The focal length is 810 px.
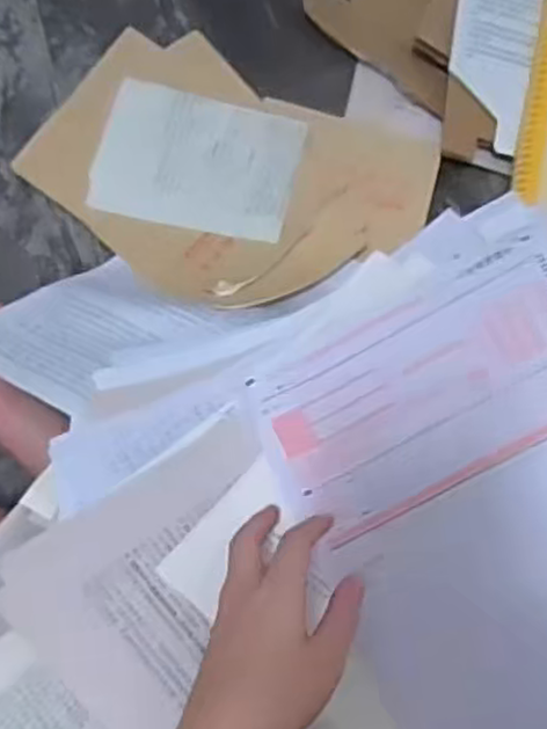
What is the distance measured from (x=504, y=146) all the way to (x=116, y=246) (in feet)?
1.016

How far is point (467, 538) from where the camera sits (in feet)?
1.460

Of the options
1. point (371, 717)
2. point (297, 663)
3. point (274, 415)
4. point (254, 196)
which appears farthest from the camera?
point (254, 196)

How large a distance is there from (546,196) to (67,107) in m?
0.376

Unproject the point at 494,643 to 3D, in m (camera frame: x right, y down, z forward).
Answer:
(0.127, 0.160, 0.434)

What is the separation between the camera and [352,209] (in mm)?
644

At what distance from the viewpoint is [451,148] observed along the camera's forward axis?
2.162ft

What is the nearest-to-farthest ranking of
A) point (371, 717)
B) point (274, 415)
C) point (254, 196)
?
point (371, 717), point (274, 415), point (254, 196)

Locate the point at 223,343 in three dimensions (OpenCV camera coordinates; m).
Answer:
(-0.031, -0.010, 0.536)

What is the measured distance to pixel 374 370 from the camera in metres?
0.496

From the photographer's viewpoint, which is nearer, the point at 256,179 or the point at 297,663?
the point at 297,663

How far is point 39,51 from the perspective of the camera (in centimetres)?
69.3

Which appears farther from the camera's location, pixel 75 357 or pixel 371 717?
pixel 75 357

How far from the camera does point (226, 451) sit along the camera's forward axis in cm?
49.3

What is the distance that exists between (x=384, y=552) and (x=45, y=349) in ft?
0.817

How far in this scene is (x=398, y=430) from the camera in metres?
0.475

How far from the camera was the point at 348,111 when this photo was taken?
673 millimetres

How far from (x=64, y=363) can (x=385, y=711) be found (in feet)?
0.947

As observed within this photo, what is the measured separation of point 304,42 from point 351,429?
356 millimetres

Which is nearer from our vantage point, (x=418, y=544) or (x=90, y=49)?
(x=418, y=544)

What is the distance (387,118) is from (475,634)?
41.3 cm

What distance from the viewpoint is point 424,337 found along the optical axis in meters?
0.492

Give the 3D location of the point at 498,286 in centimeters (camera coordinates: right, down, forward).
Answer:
(13.6, -4.5, 48.6)
